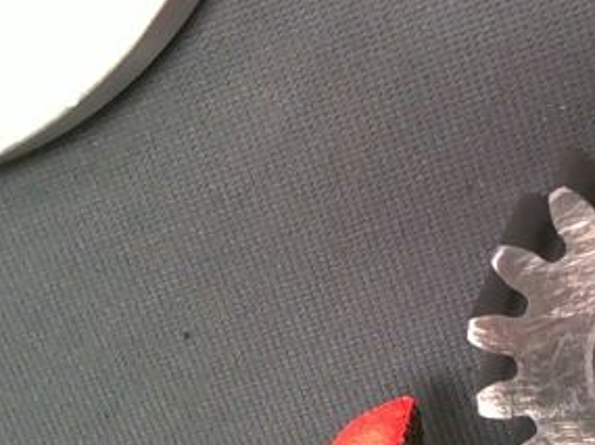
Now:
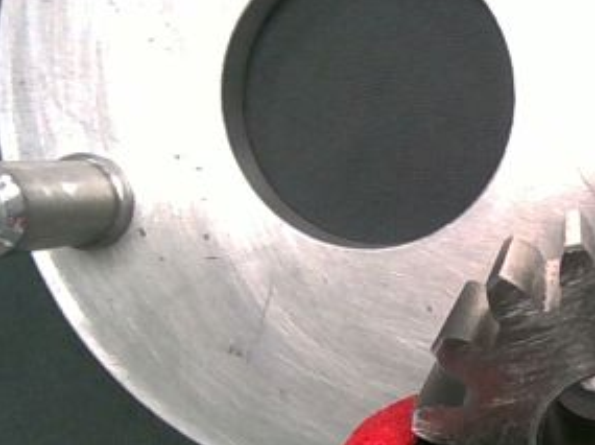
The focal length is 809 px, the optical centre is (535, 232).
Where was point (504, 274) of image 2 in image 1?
moved
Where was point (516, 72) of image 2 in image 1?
out of view
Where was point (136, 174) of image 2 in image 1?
out of view
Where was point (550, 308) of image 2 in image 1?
moved
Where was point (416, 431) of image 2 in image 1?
on the gripper
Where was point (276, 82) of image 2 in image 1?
out of view
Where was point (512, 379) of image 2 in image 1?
moved
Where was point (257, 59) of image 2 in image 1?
out of view
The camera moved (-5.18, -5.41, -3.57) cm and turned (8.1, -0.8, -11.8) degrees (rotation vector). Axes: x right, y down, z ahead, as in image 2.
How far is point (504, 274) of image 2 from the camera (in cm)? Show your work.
In image 1: it moved, so can't triangulate
Depth ≈ 8.0 cm
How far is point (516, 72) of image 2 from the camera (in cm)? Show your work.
In image 1: out of view, so can't triangulate
Depth ≈ 12.9 cm
